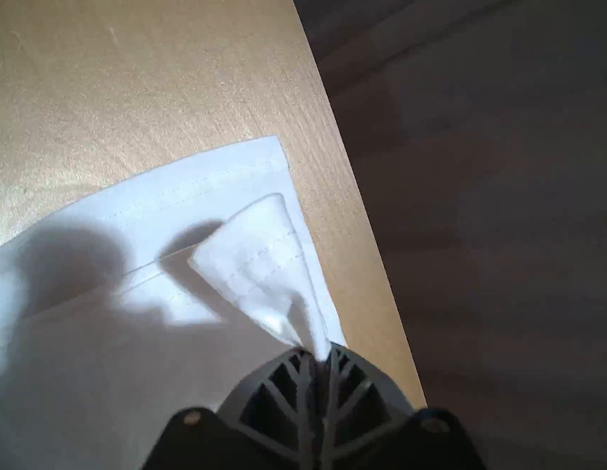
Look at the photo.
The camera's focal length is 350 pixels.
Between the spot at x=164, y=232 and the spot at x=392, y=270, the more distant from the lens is the spot at x=392, y=270.
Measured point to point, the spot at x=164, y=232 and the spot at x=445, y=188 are 28.2 inches apart.
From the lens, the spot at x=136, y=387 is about 6.1 inches away.
